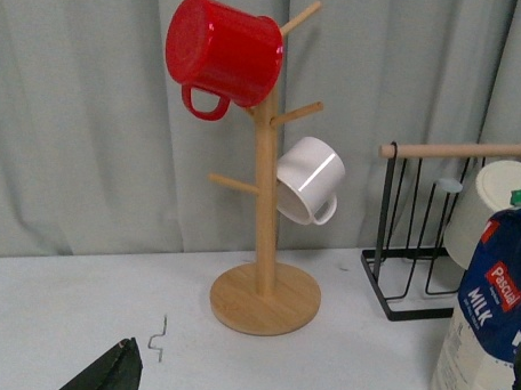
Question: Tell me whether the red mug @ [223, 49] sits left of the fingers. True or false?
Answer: true

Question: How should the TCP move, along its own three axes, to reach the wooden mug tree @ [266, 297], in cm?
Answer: left: 2.1 cm; down: 23.4 cm; forward: 33.8 cm

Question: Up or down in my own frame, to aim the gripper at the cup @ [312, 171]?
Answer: down

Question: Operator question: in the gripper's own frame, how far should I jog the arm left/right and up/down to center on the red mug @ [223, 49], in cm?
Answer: left: 4.8 cm; up: 2.9 cm

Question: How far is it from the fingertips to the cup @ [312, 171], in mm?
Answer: 372 mm

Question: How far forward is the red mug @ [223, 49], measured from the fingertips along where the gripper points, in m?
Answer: 0.280 m

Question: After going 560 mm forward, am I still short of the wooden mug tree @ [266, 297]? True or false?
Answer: false

